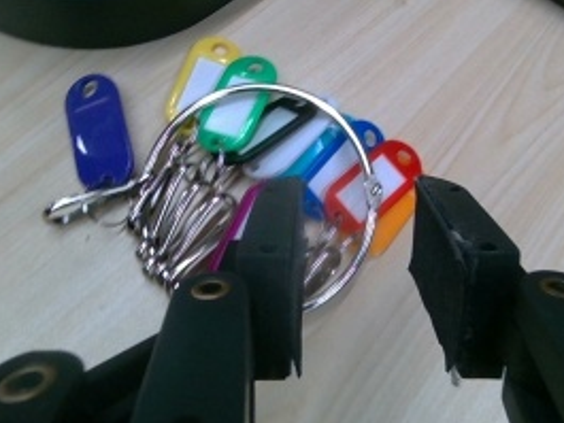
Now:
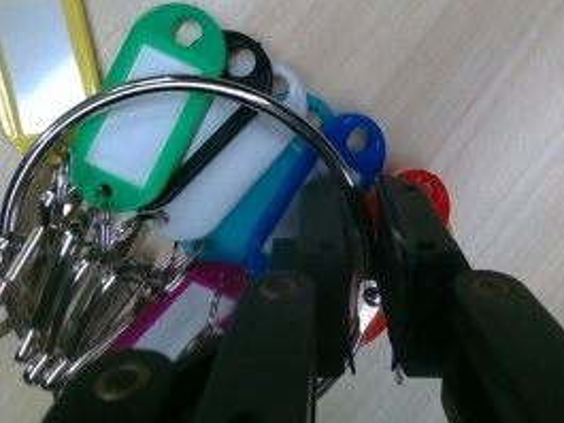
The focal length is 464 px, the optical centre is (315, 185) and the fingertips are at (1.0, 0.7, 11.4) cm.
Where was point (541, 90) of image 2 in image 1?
[486, 152]
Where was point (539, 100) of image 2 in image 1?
[485, 158]
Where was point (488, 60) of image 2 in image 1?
[451, 132]
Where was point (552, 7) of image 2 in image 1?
[484, 111]
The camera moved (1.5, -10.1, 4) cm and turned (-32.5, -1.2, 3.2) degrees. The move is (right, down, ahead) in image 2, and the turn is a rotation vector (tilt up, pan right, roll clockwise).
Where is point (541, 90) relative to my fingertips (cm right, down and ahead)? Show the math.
In image 1: (486, 152)
Lens distortion: small
Without the rotation = (486, 152) rotated by (32.5, 1.2, -3.2) degrees = (531, -175)
Disparity in y = -175 − 90 = -265 px
Pixels from centre = -175 − 185 = -360 px
Depth = (focal length × move down − pixels from centre × move ahead) ÷ disparity = (464 × (-10.1) − (-360) × 4) ÷ (-265) = (-4686.4 − (-1440)) ÷ (-265) = -3246.4 ÷ (-265) = 12.3 cm
Right of the camera = (x − centre x) × depth ÷ focal length = (541 − 315) × 12.3 ÷ 464 = 6.0 cm
Down from the camera = (y − centre y) × depth ÷ focal length = (90 − 185) × 12.3 ÷ 464 = -2.5 cm
From the fingertips = (right, down, depth) − fingertips = (6.0, -2.5, 12.3) − (1.0, 0.7, 11.4) = (5.0, -3.2, 0.9) cm
Between the fingers? no
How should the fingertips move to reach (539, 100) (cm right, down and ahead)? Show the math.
In image 1: (485, 158)
Lens distortion: small
Without the rotation = (485, 158) rotated by (32.5, 1.2, -3.2) degrees = (528, -166)
Disparity in y = -166 − 100 = -266 px
Pixels from centre = -166 − 185 = -351 px
Depth = (focal length × move down − pixels from centre × move ahead) ÷ disparity = (464 × (-10.1) − (-351) × 4) ÷ (-266) = (-4686.4 − (-1404)) ÷ (-266) = -3282.4 ÷ (-266) = 12.3 cm
Right of the camera = (x − centre x) × depth ÷ focal length = (539 − 315) × 12.3 ÷ 464 = 5.9 cm
Down from the camera = (y − centre y) × depth ÷ focal length = (100 − 185) × 12.3 ÷ 464 = -2.3 cm
From the fingertips = (right, down, depth) − fingertips = (5.9, -2.3, 12.3) − (1.0, 0.7, 11.4) = (4.9, -3.0, 0.9) cm
Between the fingers? no
